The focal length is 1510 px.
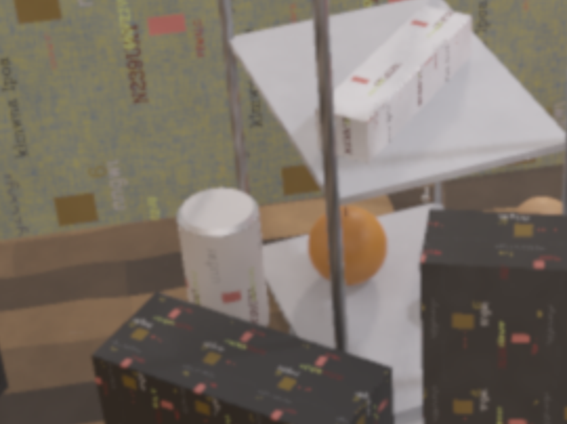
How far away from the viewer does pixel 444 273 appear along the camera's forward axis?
893mm

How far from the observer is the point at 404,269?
1339mm

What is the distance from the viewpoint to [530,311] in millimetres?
898

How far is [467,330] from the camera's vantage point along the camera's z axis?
3.002 feet

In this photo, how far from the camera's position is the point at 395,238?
4.523 ft
